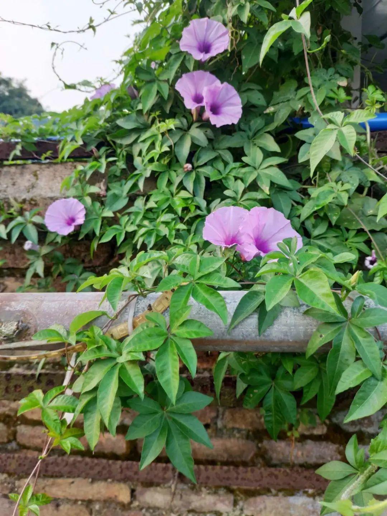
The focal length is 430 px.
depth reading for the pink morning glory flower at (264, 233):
22.4 in.
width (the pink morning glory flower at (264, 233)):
3.0 in.
